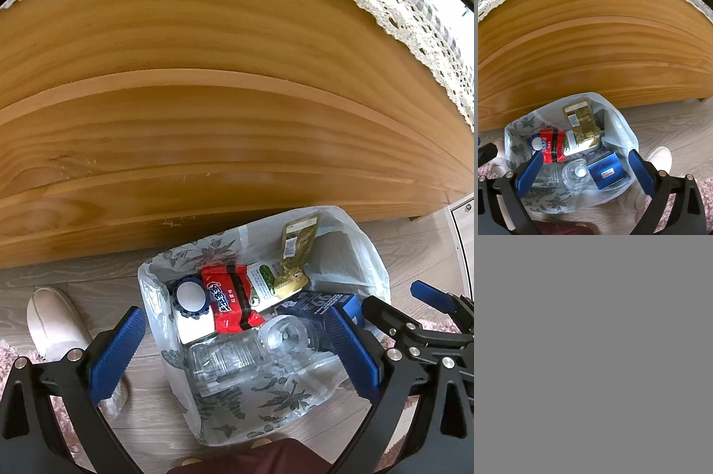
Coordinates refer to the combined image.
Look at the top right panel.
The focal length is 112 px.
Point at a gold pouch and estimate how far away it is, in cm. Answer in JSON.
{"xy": [582, 122], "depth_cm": 25.4}
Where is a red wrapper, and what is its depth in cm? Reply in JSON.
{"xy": [552, 147], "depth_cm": 26.6}
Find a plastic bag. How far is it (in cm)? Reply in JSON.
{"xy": [616, 126], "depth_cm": 19.2}
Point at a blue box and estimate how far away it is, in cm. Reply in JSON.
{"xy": [608, 171], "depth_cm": 18.6}
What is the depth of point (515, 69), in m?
0.132
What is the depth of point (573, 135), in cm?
30.6
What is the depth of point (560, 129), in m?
0.289
